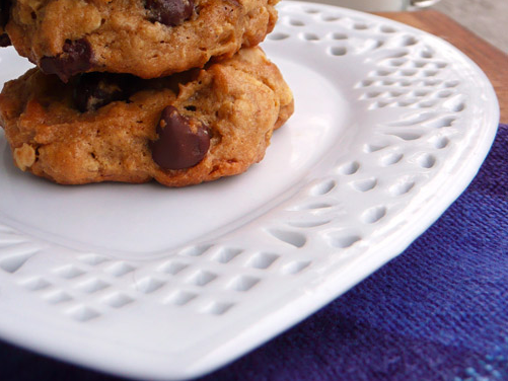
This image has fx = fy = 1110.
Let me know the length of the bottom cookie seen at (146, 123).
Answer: About 6.1 cm
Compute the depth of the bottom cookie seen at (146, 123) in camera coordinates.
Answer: About 23.7 cm
